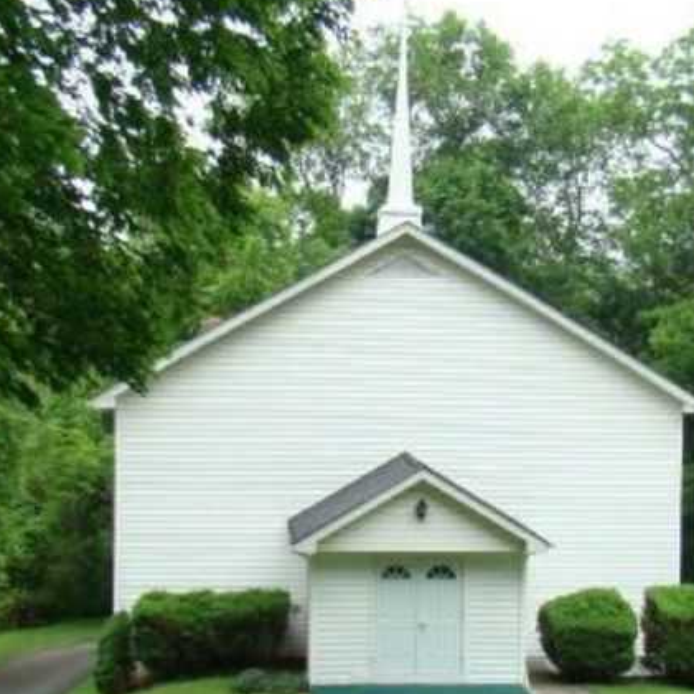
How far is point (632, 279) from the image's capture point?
54032 millimetres

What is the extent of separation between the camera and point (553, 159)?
63.3m

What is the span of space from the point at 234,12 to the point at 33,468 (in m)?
26.3

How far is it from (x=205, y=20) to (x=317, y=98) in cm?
129

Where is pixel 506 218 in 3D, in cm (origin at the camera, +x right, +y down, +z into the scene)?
(627, -503, 5711)

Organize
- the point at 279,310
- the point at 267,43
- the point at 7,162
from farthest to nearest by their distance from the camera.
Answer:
1. the point at 279,310
2. the point at 267,43
3. the point at 7,162

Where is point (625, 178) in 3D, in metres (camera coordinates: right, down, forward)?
(10.47, -6.32, 54.62)

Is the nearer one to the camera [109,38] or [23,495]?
[109,38]

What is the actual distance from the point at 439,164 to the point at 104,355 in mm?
49956

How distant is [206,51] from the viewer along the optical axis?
9268 mm

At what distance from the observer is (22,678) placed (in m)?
36.2

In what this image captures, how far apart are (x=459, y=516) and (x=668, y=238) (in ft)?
90.1

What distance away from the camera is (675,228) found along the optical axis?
5050 cm

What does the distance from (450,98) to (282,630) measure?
4030 centimetres

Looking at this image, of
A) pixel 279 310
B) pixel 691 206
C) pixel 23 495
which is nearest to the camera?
pixel 23 495

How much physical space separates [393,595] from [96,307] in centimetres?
1729

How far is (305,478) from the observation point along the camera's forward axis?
1150 inches

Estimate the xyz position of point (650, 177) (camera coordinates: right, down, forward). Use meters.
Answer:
(11.20, -6.27, 53.60)

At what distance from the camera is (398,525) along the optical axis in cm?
2623

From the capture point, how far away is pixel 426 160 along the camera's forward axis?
2493 inches

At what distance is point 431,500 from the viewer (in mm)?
26299

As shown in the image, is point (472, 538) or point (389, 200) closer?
point (472, 538)
